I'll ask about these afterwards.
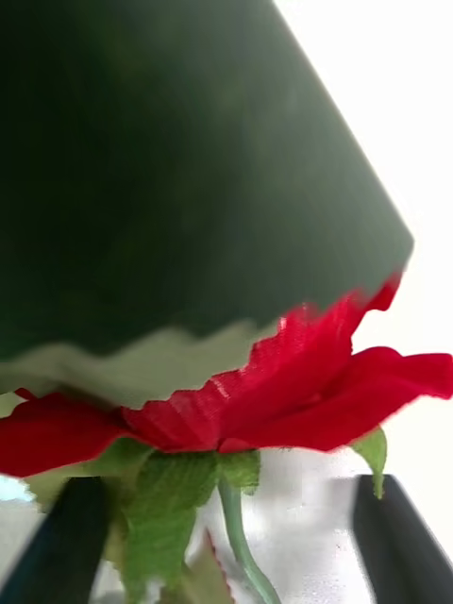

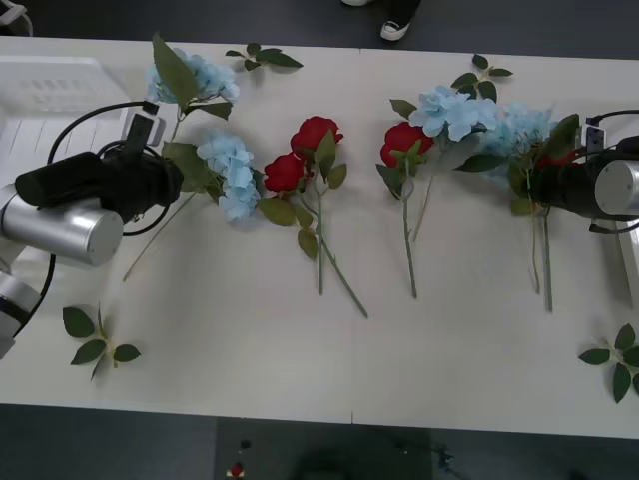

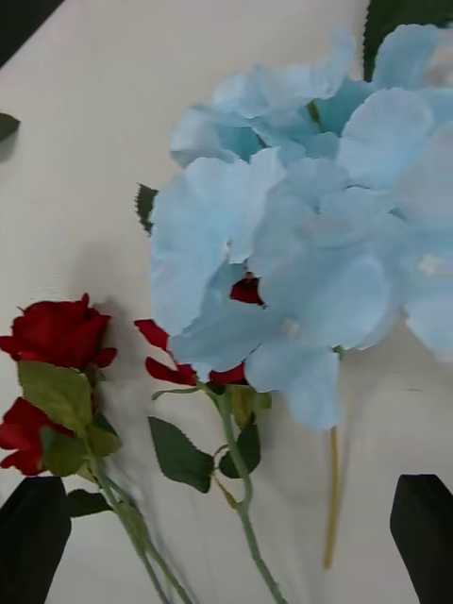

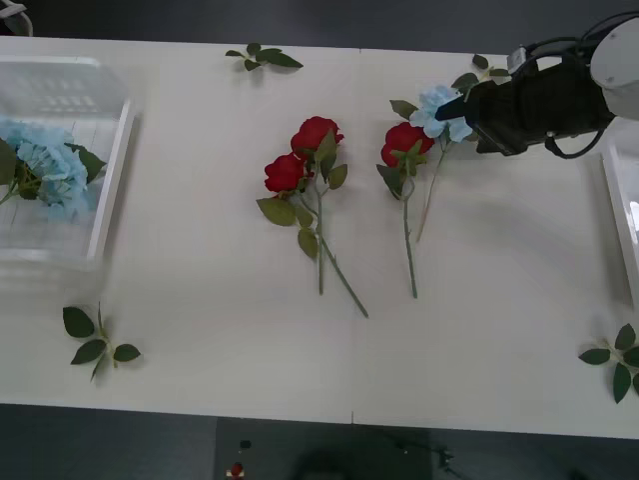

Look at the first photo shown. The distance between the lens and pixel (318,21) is 11.3 cm.
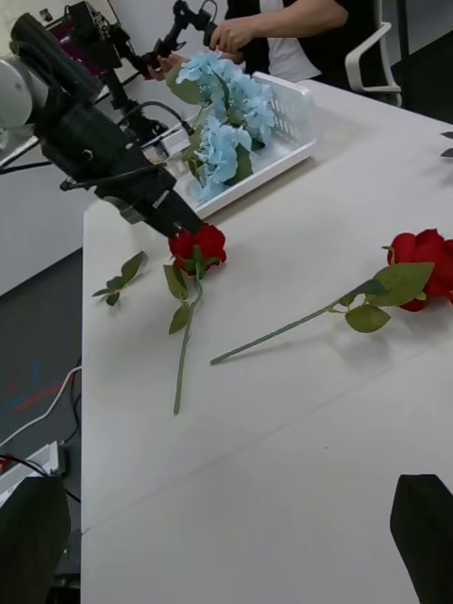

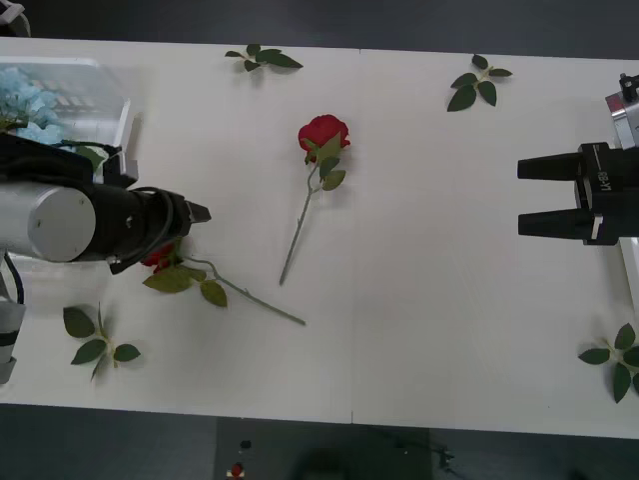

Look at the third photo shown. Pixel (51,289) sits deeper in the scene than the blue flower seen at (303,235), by 27.1 cm.
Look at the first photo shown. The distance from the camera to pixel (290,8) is 11.5 cm.
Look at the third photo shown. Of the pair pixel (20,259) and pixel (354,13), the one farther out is pixel (20,259).
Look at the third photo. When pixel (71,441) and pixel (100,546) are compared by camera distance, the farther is pixel (100,546).
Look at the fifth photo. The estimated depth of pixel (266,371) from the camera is 44.7 cm.
